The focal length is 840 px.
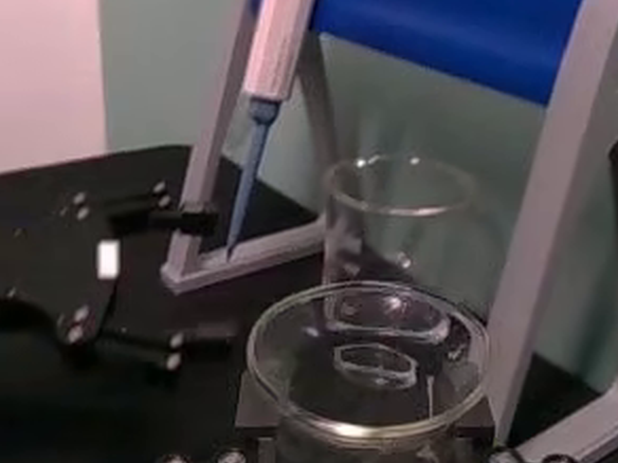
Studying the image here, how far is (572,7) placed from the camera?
0.362 meters

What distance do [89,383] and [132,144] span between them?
60.0 centimetres

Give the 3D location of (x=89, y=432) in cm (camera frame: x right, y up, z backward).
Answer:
(-12.0, -10.9, -47.3)

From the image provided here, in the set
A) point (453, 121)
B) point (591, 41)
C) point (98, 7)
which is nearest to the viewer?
point (591, 41)

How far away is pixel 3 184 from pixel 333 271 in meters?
0.382

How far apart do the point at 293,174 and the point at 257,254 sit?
140mm

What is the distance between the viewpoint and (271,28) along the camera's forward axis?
0.494 metres

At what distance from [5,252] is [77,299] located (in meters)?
0.041

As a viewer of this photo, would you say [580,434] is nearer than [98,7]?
Yes

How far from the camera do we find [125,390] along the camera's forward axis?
0.507 m

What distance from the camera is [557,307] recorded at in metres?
0.542

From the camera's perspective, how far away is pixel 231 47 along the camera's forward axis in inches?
21.25

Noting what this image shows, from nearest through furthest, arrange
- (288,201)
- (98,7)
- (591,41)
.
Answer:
1. (591,41)
2. (288,201)
3. (98,7)

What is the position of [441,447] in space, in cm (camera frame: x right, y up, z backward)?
(2.3, -3.7, -14.8)

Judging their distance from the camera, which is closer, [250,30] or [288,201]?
[250,30]

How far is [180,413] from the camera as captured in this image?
1.610ft

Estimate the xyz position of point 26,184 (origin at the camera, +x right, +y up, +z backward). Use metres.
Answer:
(-0.256, 0.043, -0.760)

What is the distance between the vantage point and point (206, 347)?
1.235ft

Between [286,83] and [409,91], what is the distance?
13.9 centimetres

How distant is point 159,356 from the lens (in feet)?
1.173

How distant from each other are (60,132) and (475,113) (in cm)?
70.6

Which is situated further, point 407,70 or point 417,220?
point 407,70

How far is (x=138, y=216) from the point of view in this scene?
16.32 inches
